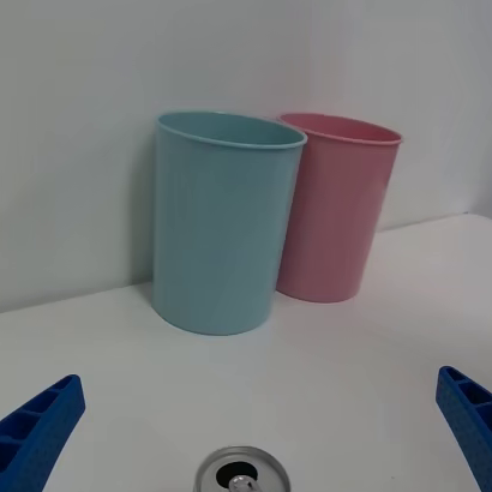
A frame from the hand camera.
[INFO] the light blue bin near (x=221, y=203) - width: 143 millimeters
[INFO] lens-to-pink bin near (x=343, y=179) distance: 561 millimeters
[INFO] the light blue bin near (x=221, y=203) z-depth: 469 millimeters
